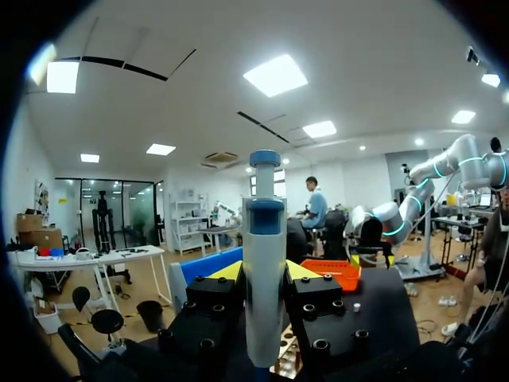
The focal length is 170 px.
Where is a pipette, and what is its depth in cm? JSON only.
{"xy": [264, 239], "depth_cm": 7.7}
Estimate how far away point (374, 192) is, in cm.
449.3
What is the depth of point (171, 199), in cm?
439.9
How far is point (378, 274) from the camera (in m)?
0.639
